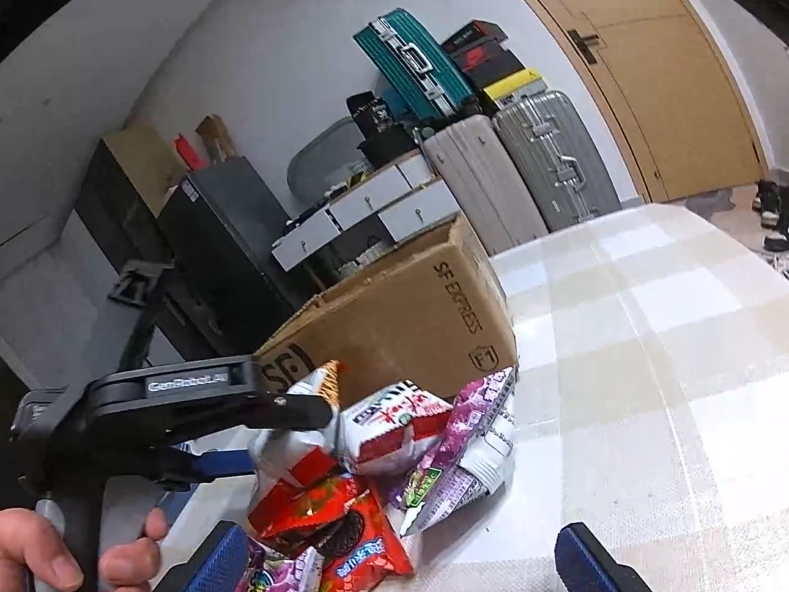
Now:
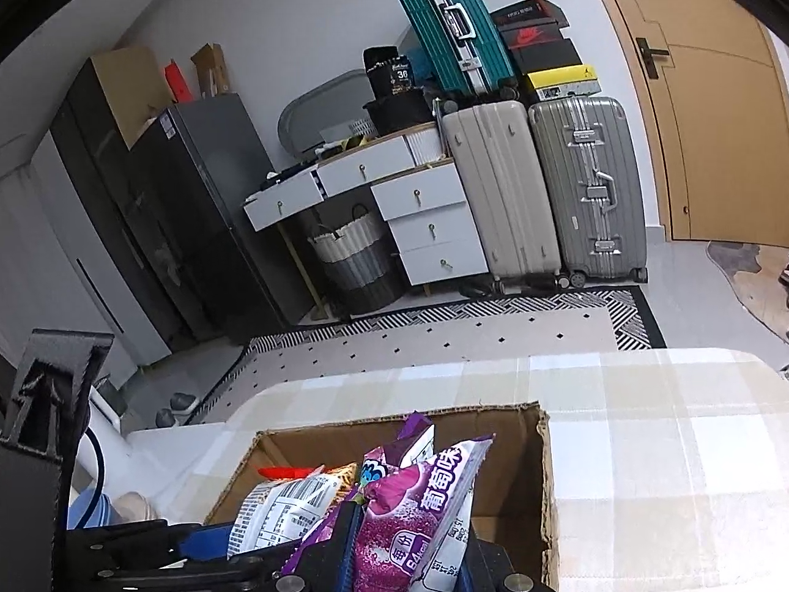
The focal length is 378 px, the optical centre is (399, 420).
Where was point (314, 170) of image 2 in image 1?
[327, 209]
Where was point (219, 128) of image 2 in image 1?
[235, 188]
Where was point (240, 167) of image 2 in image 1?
[260, 218]
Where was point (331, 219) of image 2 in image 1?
[349, 251]
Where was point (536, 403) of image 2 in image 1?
[455, 214]
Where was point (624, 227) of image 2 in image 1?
[597, 198]
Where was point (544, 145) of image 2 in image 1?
[512, 146]
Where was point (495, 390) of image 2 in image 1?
hidden
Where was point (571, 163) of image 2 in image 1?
[538, 155]
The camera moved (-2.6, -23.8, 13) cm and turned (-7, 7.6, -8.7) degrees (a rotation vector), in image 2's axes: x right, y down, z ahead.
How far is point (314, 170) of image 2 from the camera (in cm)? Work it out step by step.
Match in image 1: (327, 209)
Lens distortion: too large to triangulate
Depth ≈ 136.5 cm
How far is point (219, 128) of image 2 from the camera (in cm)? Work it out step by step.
Match in image 1: (235, 188)
Lens distortion: too large to triangulate
Depth ≈ 146.1 cm
